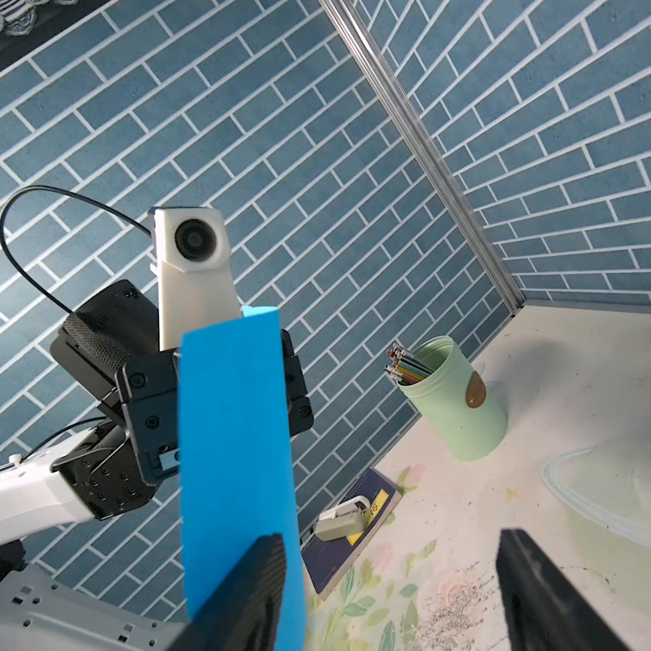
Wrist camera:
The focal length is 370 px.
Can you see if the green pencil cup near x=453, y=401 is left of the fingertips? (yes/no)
No
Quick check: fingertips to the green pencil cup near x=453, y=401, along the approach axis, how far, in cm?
36.8 cm
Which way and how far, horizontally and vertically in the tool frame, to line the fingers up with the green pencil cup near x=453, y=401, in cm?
Right by 10.0 cm and down by 22.1 cm
